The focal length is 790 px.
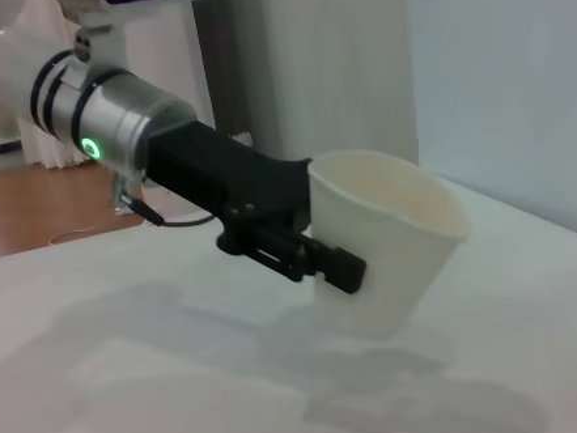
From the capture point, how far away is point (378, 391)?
50.6 cm

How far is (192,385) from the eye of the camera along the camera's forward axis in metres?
0.542

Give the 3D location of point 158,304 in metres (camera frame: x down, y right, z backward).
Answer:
(0.073, -0.107, -0.672)

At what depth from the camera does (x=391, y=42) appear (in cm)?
147.8

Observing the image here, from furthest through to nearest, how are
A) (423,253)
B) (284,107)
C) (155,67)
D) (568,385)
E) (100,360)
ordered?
(155,67) > (284,107) > (100,360) > (568,385) > (423,253)

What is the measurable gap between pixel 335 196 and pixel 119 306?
1.072 feet

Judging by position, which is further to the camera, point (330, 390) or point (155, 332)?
point (155, 332)

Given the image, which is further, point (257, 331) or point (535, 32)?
point (535, 32)

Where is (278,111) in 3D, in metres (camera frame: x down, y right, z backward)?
(-0.281, -0.028, -2.120)

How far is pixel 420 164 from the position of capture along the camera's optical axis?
0.970m

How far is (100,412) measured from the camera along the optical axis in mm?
523

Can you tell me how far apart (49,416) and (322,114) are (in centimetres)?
139.5

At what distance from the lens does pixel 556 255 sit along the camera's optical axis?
0.677m

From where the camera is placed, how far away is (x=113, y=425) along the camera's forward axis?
506 millimetres

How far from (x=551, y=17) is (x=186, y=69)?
5.150 feet

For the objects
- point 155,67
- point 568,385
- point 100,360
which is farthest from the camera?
point 155,67

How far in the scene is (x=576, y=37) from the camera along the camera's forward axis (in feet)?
2.214

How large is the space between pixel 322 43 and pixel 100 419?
4.453ft

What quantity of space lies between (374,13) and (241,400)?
1.141m

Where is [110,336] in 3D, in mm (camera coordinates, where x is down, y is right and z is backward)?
(93, -136, -625)

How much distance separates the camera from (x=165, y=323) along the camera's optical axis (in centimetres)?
63.5

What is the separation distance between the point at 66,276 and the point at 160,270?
0.088 metres

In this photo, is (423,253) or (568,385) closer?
(423,253)
